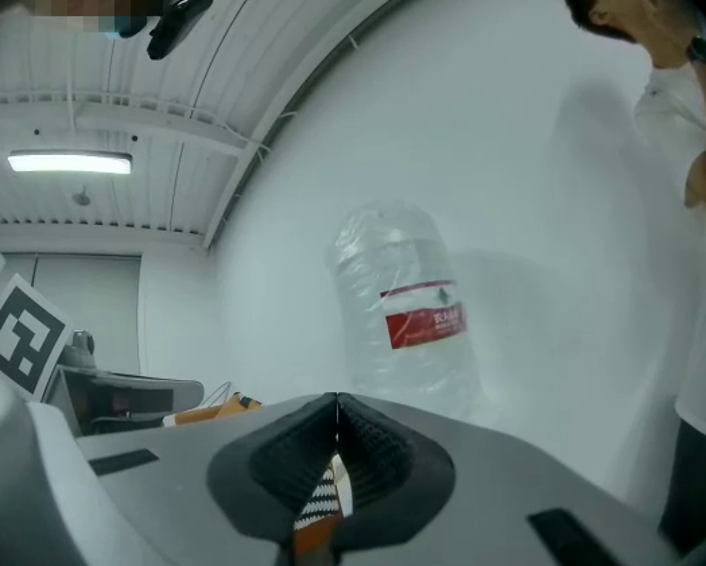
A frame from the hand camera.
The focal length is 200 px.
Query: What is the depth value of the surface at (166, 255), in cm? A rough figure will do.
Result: 227 cm
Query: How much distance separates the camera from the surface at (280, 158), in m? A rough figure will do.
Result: 1.15 m
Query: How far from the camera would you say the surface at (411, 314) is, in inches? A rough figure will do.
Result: 13 in
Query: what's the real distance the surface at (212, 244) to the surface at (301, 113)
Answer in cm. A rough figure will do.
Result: 250 cm
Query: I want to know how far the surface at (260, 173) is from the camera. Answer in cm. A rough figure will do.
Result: 143 cm
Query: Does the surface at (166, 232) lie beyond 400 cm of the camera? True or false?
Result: false
